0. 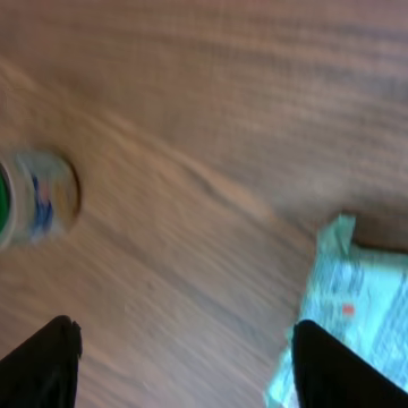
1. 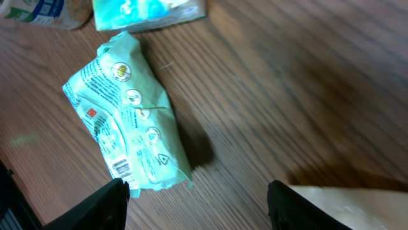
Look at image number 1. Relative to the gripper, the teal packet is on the left.
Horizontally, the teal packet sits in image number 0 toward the right.
